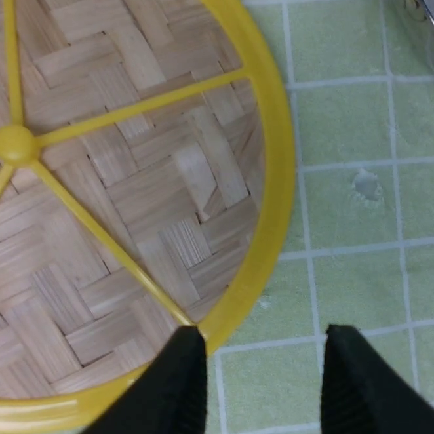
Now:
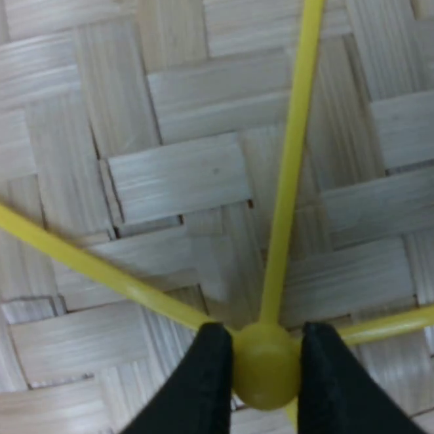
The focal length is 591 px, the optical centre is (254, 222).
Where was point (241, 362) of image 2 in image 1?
moved
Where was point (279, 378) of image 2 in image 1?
moved
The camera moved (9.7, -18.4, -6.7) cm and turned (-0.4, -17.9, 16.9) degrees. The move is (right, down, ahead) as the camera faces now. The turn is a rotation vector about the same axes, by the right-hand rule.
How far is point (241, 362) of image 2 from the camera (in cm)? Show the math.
Match in image 1: it moved, so can't triangulate
Depth ≈ 10.9 cm
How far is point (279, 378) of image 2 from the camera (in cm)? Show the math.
Match in image 1: it moved, so can't triangulate
Depth ≈ 10.7 cm
